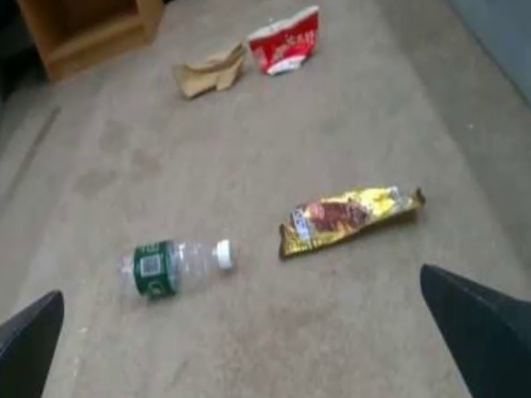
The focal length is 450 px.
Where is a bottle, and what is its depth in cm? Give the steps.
Pixel: (161, 269)
Opposite edges: (120, 277), (232, 255)
Size in pixels = √((232 - 120)² + (277 - 255)²) = 114 px
True size ≈ 18.1 cm
Distance from the camera = focal length · true size / size in pixels = 450 · 18.1 / 114 = 71.4 cm
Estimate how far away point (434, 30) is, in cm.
93.2
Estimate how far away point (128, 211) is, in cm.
90.2
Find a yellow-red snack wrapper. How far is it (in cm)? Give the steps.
Pixel: (322, 224)
Opposite edges: (280, 235), (422, 194)
Size in pixels = √((422 - 280)² + (235 - 194)²) = 148 px
True size ≈ 20.1 cm
Distance from the camera = focal length · true size / size in pixels = 450 · 20.1 / 148 = 61.1 cm
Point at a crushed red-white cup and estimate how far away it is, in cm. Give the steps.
Pixel: (282, 43)
Opposite edges: (256, 58), (317, 31)
Size in pixels = √((317 - 256)² + (58 - 31)²) = 67 px
True size ≈ 14.6 cm
Distance from the camera = focal length · true size / size in pixels = 450 · 14.6 / 67 = 98.1 cm
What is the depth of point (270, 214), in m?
0.74
